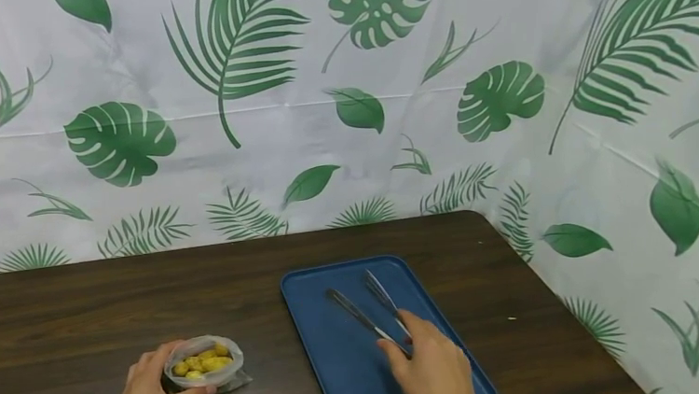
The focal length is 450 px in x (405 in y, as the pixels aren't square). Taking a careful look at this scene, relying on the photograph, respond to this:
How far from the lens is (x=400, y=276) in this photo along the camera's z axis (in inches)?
29.48

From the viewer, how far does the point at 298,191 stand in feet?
2.532

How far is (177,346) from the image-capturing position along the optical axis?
1.717 ft

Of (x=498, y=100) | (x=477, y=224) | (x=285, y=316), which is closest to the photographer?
(x=285, y=316)

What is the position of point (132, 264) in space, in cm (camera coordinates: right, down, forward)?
(-37.1, 12.5, 70.5)

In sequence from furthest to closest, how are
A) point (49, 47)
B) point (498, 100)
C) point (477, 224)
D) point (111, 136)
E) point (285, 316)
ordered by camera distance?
1. point (477, 224)
2. point (498, 100)
3. point (285, 316)
4. point (111, 136)
5. point (49, 47)

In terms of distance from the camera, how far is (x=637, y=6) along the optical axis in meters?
0.623

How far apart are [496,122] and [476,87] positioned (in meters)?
0.096

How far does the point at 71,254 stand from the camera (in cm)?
66.8

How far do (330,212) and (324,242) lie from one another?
6.2 cm

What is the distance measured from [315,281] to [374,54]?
0.375 m

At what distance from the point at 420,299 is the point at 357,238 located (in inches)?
7.65

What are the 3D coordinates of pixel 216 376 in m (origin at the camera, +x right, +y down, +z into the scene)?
(-0.163, 0.250, 0.518)

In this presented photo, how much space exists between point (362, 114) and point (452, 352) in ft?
1.327

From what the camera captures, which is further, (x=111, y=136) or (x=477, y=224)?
(x=477, y=224)

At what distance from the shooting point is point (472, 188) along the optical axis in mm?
943

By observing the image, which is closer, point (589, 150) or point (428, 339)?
point (428, 339)

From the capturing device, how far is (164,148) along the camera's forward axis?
62.1 cm

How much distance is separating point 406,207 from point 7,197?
2.245 feet

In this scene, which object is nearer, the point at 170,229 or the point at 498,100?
the point at 170,229

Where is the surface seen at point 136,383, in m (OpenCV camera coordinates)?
(-0.253, 0.249, 0.477)

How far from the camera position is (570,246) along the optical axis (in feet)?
2.515

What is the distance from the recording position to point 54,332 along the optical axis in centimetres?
55.6
